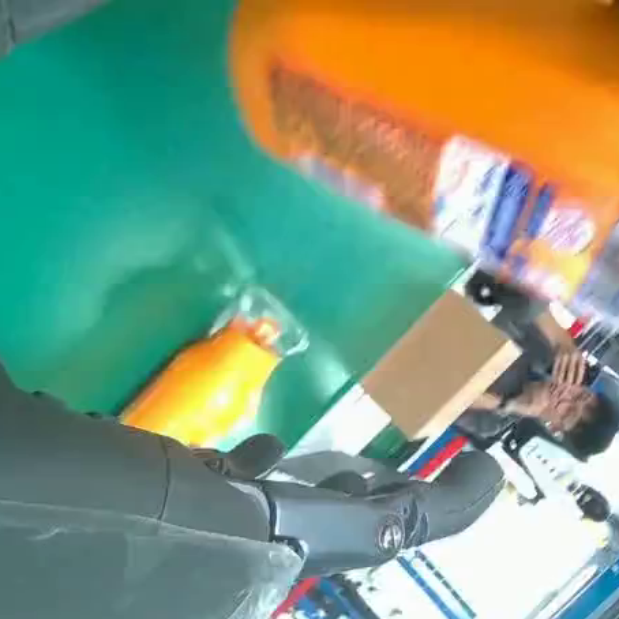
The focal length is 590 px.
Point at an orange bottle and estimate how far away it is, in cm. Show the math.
Pixel: (198, 402)
Edges: (187, 349), (254, 415)
Size in pixels = √((254 - 187)² + (415 - 349)²) = 94 px
True size ≈ 7.0 cm
Distance from the camera = focal length · true size / size in pixels = 590 · 7.0 / 94 = 43.9 cm
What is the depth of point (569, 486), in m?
3.54
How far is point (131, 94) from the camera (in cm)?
24.6
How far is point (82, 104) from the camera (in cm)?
23.2
